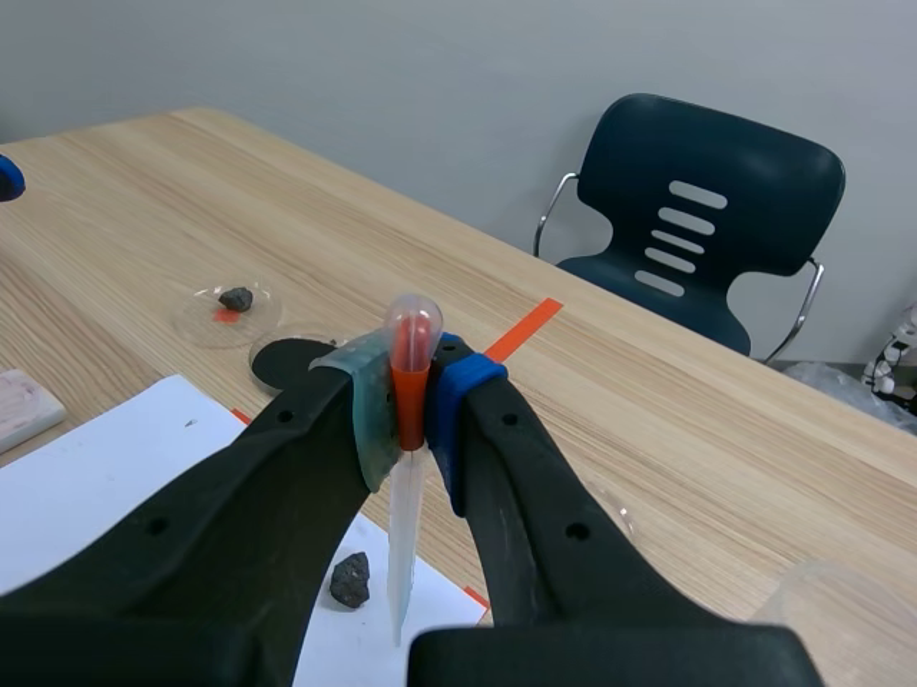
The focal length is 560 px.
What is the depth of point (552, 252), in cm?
136.2
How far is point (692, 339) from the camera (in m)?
0.58
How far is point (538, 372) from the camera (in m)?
0.51
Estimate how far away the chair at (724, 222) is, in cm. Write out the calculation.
Actual size ≈ 45.2 cm
Edges: (584, 156), (806, 261)
Apparent size = sqrt((806 - 584)^2 + (261 - 156)^2) = 246 px
Distance from the camera = focal length * actual size / apparent size = 560 * 45.2 / 246 = 102.9 cm
